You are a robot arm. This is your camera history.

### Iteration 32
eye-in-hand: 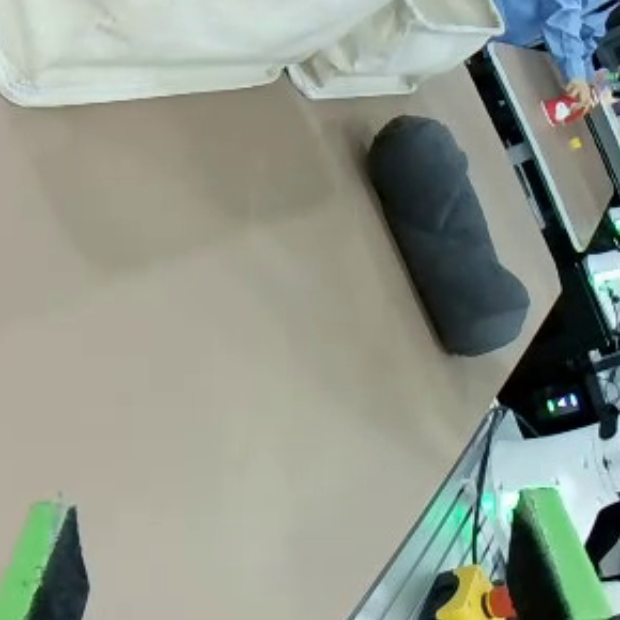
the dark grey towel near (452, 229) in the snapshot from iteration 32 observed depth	24.6 in

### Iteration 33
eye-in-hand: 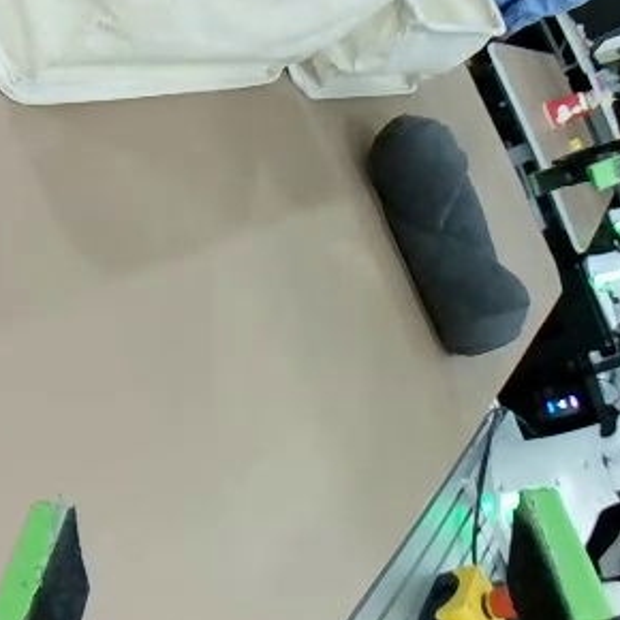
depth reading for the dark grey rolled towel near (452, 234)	24.5 in
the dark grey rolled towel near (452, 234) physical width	3.1 in
